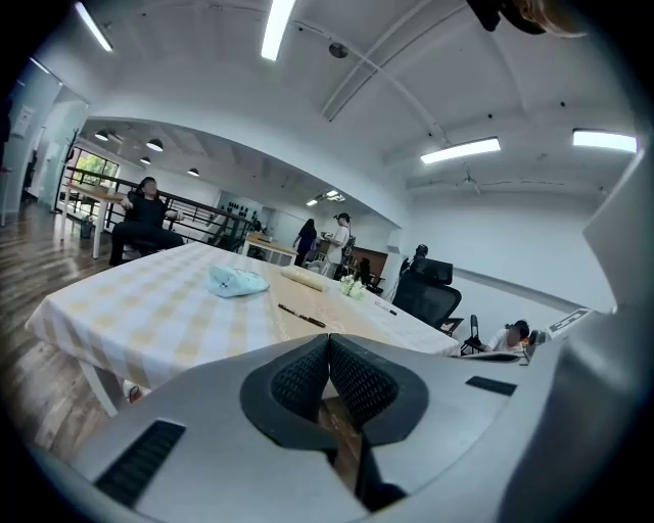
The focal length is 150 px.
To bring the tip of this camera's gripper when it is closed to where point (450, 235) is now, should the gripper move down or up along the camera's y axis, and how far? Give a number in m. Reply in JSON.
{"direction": "up", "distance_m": 0.626}

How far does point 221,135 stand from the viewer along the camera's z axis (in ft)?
6.380

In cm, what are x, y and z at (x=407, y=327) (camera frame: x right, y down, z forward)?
(34.3, 28.1, 58.4)

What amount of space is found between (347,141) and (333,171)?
2.732 feet

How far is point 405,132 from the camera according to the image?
2.299 meters

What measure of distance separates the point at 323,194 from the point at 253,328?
5839 mm

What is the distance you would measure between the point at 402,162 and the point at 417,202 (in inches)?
49.63

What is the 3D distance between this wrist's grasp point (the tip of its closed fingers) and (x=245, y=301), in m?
0.351

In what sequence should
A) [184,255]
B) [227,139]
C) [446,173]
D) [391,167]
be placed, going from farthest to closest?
1. [391,167]
2. [446,173]
3. [227,139]
4. [184,255]

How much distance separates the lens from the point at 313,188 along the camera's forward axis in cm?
560.5

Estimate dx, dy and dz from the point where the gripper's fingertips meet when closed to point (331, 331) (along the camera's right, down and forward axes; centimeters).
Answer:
(0.5, 13.0, 27.4)

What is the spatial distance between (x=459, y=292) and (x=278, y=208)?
18.582 feet

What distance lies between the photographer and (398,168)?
10.870 feet

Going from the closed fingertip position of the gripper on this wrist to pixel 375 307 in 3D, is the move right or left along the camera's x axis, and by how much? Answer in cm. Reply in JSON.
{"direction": "right", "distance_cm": 24.4}

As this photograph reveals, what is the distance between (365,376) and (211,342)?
25.2 cm

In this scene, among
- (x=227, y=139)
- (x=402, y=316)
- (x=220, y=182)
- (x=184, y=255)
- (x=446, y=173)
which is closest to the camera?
(x=184, y=255)

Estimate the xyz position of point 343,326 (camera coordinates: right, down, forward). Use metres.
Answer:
(0.052, 0.194, 0.439)

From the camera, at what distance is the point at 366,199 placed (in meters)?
3.349

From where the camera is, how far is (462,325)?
2.303 m

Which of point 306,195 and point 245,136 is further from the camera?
point 306,195

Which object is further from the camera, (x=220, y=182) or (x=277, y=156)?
(x=220, y=182)

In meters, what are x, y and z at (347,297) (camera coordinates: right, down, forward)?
(0.111, 0.190, 0.787)

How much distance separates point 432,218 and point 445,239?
2.191 ft

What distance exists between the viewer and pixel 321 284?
0.726 metres

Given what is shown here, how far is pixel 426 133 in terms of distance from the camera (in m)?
2.082

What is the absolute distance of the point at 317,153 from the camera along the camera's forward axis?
2725 millimetres
